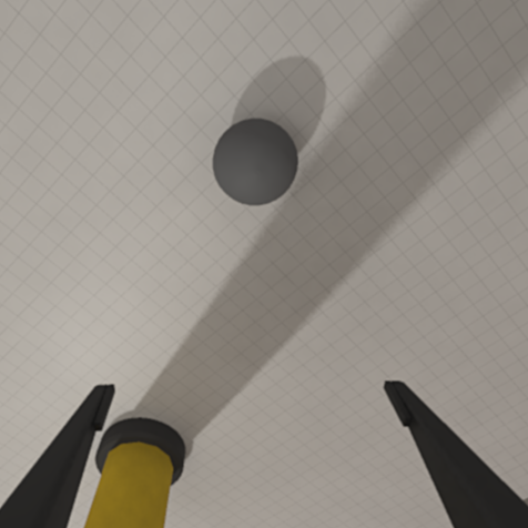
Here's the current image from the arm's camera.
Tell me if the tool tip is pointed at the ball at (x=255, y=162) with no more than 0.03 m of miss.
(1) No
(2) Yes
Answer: (1)
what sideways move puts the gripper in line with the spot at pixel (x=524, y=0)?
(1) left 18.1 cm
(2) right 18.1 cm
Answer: (2)
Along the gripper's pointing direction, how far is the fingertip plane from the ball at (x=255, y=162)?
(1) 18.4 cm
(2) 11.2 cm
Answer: (2)
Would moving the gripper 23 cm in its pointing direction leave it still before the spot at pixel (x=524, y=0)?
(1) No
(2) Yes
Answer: (1)
